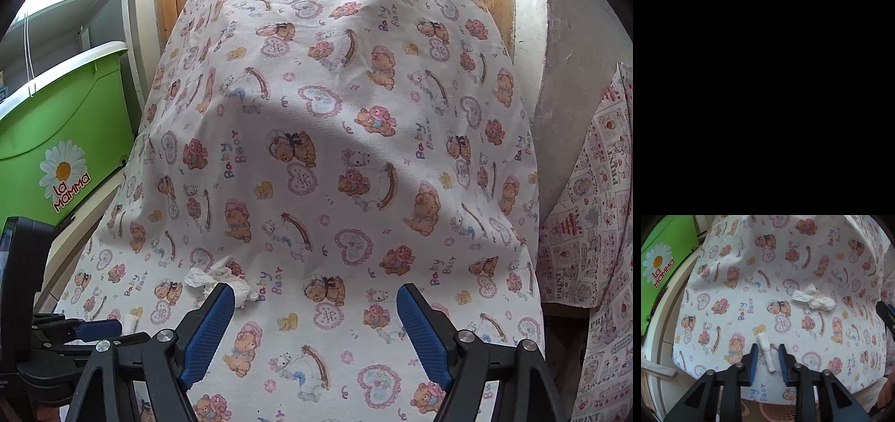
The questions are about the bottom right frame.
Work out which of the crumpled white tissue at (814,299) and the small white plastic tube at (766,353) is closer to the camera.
the small white plastic tube
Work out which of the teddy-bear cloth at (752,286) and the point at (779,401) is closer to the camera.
the point at (779,401)
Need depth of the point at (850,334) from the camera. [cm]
It's about 13.3 centimetres away.
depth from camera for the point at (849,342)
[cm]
About 12.8 centimetres.
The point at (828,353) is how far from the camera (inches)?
The camera is 4.9 inches from the point at (828,353).
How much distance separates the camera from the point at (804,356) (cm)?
Looks like 12.4 centimetres.
